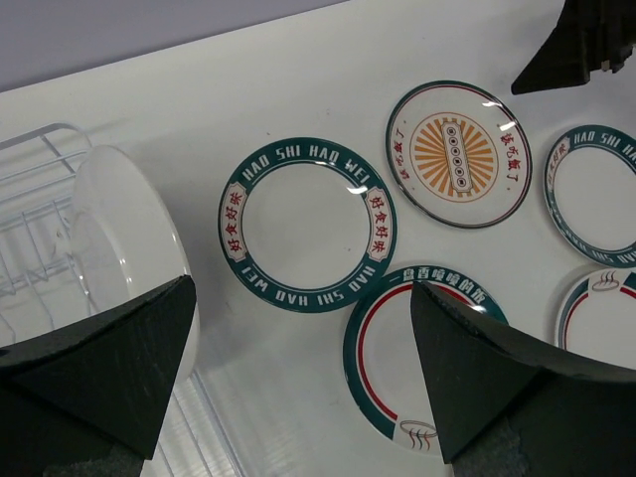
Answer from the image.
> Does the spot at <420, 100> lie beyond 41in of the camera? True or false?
false
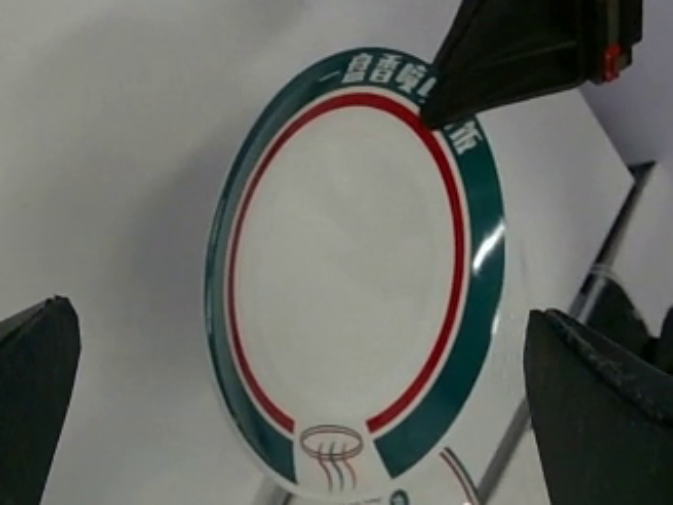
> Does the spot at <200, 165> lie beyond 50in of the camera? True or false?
false
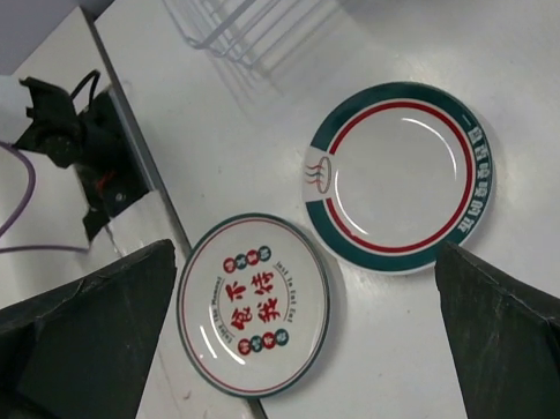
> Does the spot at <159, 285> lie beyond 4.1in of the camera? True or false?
true
